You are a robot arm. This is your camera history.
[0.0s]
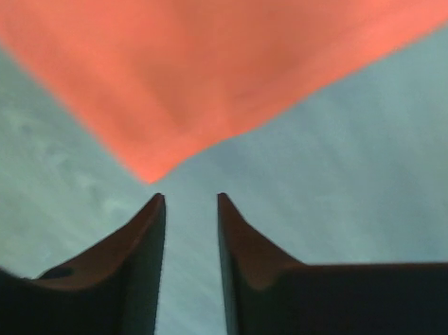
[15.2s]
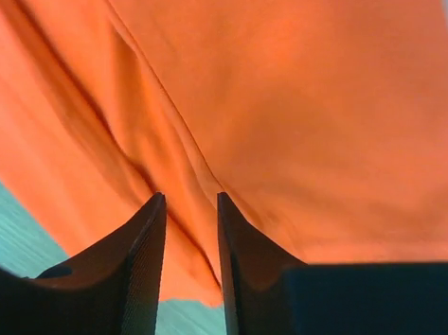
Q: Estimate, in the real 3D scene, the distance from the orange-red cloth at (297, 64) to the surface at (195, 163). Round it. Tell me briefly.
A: About 7 centimetres, straight-line.
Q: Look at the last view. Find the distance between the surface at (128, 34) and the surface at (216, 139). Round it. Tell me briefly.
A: Just about 6 centimetres.
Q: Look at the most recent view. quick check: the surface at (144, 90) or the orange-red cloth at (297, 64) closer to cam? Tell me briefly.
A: The orange-red cloth at (297, 64), it seems.
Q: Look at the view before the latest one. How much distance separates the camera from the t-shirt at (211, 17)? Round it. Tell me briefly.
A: About 14 centimetres.
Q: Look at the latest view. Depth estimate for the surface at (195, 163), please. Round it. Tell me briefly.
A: It's 18 centimetres away.
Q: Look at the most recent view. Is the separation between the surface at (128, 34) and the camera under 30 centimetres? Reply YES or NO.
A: YES.
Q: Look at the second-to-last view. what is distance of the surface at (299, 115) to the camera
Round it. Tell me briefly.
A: Its depth is about 18 centimetres.
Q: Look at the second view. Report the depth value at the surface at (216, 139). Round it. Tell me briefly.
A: I'd say 17 centimetres.
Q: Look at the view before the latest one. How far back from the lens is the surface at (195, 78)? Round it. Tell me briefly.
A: It's roughly 16 centimetres from the lens.
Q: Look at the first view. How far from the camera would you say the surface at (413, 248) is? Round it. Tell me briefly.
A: It's roughly 25 centimetres from the lens.
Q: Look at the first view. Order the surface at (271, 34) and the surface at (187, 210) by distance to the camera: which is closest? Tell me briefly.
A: The surface at (271, 34) is the nearer one.
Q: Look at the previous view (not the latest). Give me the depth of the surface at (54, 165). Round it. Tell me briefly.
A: That's 19 centimetres.
